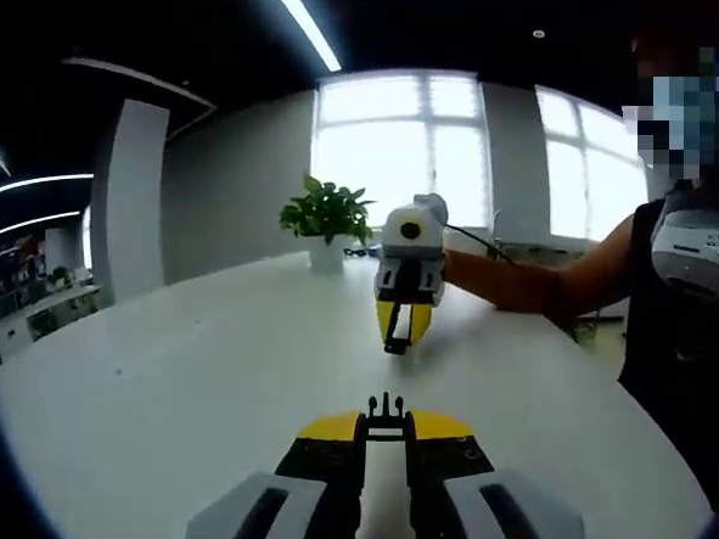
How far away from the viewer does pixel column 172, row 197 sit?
Around 8.8 ft.
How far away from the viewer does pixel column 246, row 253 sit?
Around 8.6 ft.
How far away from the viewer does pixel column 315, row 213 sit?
Around 3.1 ft.
